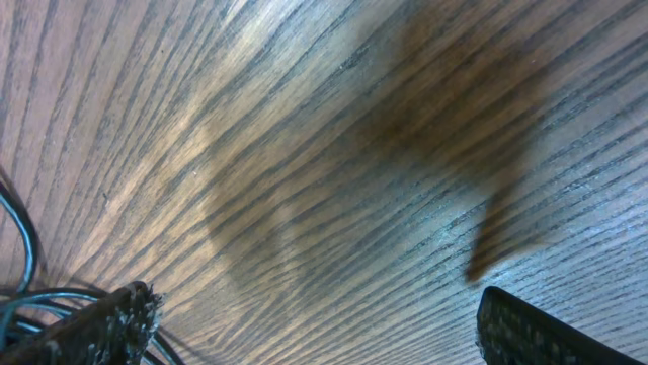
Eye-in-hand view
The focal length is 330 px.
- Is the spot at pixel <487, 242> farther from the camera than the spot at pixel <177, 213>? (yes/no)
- No
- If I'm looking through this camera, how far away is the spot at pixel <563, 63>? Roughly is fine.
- That's 7 cm.
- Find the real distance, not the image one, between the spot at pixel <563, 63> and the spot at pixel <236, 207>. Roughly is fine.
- It's about 10 cm.
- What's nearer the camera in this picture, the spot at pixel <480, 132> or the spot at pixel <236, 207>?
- The spot at pixel <480, 132> is closer to the camera.
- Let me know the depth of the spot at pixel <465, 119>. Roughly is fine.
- The depth is 8 cm.
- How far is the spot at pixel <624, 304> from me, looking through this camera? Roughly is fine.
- 10 cm from the camera.
